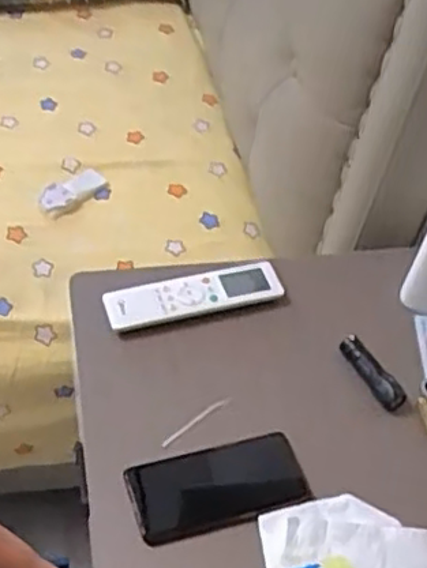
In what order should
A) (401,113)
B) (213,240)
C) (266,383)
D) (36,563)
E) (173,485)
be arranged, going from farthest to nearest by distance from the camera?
(213,240) → (401,113) → (266,383) → (173,485) → (36,563)

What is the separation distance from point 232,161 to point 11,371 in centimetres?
49.5

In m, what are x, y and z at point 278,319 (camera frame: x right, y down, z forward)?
(0.069, 0.039, 0.859)

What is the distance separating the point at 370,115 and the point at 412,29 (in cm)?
10.9

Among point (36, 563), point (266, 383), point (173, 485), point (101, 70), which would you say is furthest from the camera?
point (101, 70)

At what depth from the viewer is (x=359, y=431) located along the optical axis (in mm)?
782

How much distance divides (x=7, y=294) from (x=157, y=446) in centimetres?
44.4

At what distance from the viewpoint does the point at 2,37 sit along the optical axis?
140.1 centimetres

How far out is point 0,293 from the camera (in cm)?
110.7

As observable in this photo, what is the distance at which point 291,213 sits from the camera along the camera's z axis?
109.8 cm

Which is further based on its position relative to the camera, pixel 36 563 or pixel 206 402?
pixel 206 402

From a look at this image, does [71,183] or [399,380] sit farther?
[71,183]

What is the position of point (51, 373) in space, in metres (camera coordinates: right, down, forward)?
(-0.230, 0.128, 1.100)

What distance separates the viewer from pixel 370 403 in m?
0.81

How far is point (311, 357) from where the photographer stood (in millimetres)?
831

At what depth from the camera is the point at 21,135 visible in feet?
4.20

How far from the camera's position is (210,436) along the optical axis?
76.1 cm

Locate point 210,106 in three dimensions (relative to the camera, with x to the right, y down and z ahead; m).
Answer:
(-0.007, -0.294, 1.354)

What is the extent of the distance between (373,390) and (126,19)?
0.93 meters

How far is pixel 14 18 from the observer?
1.43m

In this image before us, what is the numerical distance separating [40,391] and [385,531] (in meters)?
0.58

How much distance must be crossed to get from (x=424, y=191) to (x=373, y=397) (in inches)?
10.51

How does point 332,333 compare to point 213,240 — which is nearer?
point 332,333
